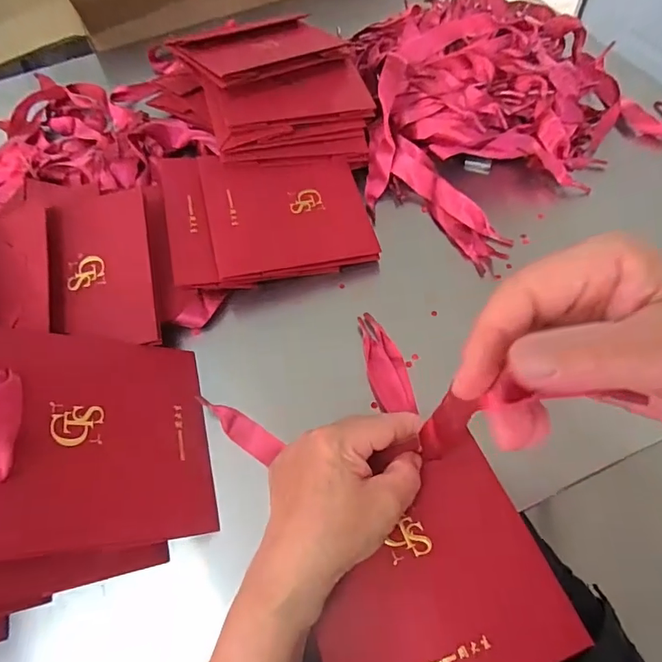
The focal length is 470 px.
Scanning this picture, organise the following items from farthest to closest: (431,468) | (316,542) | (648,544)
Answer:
(648,544) > (431,468) > (316,542)

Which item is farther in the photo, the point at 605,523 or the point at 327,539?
the point at 605,523

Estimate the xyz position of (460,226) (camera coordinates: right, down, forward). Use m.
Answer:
(0.118, -0.096, 0.432)

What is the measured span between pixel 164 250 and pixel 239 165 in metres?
0.109

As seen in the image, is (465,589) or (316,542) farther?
(465,589)

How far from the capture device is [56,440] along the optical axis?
27.1 centimetres

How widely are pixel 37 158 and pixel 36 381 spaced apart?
272 millimetres

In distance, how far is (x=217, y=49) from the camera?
45.5 centimetres

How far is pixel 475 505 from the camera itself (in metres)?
0.293

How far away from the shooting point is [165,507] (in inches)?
11.70

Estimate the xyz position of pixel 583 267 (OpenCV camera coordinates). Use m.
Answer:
(0.090, -0.023, 0.169)

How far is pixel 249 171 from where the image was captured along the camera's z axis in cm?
43.2

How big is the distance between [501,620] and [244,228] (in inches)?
13.17

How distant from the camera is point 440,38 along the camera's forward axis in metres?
0.476

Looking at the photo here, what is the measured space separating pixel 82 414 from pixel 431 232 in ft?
1.138

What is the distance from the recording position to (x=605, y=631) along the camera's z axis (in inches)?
14.72

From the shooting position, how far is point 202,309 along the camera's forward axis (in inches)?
15.15

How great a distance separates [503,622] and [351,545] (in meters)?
0.098

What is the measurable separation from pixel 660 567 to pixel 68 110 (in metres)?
1.289

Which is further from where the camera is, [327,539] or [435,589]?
[435,589]

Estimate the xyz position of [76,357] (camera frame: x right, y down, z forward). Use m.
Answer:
(-0.169, 0.018, 0.311)

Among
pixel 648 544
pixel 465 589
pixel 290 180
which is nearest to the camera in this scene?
pixel 465 589

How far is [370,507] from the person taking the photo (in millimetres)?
250
